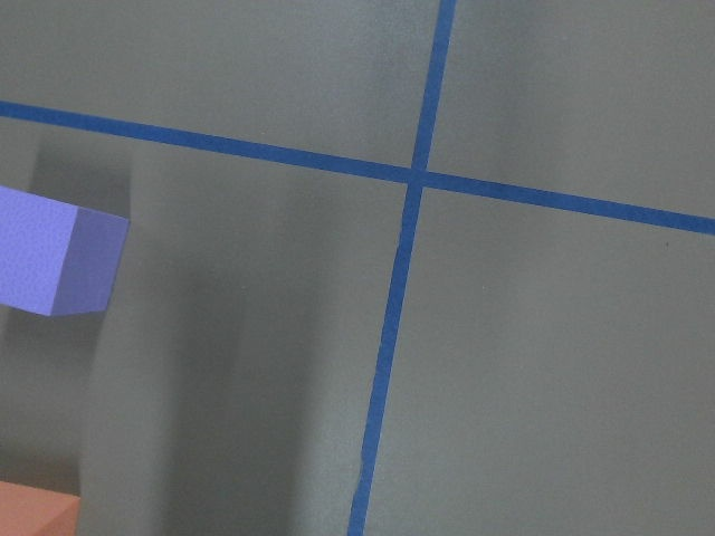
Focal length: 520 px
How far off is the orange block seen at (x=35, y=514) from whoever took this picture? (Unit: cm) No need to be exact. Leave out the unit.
30
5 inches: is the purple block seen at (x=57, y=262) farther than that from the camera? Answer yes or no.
yes
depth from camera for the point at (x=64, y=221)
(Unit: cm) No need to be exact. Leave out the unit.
27
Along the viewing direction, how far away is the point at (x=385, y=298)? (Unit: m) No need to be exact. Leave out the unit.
0.33
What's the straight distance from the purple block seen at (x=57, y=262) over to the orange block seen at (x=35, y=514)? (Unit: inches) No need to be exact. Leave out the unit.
6
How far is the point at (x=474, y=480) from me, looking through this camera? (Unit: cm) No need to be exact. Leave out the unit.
33
